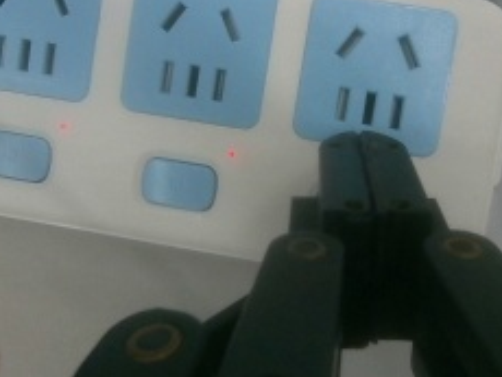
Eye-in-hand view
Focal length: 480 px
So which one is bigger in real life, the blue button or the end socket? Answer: The end socket
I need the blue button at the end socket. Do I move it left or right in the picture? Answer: Right
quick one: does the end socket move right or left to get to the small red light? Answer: Left
